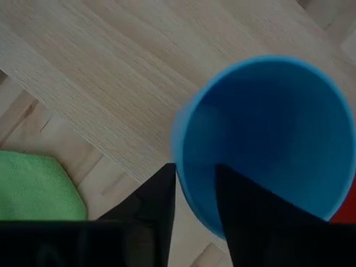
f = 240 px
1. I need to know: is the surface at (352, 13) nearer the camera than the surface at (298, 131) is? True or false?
false
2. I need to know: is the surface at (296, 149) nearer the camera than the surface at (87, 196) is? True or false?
true
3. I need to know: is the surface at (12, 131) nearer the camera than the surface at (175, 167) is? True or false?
false
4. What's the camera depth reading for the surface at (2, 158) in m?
0.308 meters
